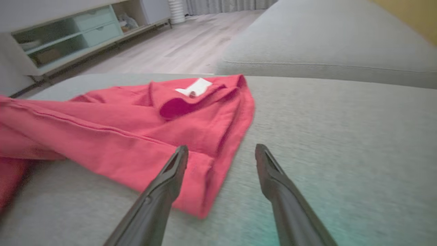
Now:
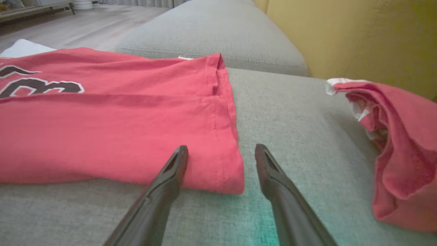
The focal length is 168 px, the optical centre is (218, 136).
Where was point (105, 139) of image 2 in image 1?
hidden
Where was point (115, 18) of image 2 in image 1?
[204, 28]
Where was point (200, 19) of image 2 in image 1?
[302, 22]
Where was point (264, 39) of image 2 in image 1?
[387, 38]
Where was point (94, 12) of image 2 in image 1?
[186, 24]
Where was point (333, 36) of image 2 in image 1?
out of view
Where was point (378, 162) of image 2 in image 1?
out of view
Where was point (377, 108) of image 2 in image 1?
out of view
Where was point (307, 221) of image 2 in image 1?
on the gripper
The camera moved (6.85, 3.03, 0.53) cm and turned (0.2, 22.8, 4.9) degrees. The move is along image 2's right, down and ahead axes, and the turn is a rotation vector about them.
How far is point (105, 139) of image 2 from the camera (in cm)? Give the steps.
Match in image 1: hidden, so can't triangulate
Depth by eye ≈ 11.8 cm
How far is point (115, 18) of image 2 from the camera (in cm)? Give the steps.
Match in image 1: (204, 28)
Lens distortion: small
Without the rotation = (204, 28) rotated by (-0.2, -22.8, -4.9) degrees = (119, 19)
Shift in x = 119 − 115 = 4 px, too small to triangulate
Depth by eye ≈ 200.6 cm
